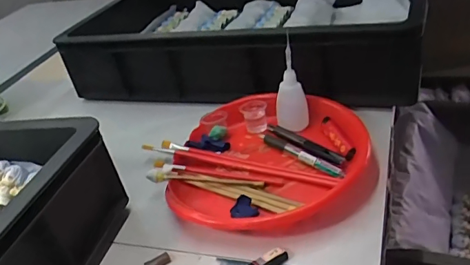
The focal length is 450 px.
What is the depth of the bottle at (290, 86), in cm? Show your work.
Edge pixels: (287, 30), (293, 131)
Actual size parallel to the image plane: about 13.6 cm
Size in the image = sqrt((293 - 287)^2 + (131 - 30)^2) = 101 px
Depth = focal length * actual size / size in the image = 450 * 13.6 / 101 = 60.6 cm
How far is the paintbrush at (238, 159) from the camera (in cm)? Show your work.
Edge pixels: (164, 140), (343, 174)
Actual size parallel to the image plane: about 22.8 cm
Size in the image = sqrt((343 - 164)^2 + (174 - 140)^2) = 182 px
Depth = focal length * actual size / size in the image = 450 * 22.8 / 182 = 56.4 cm
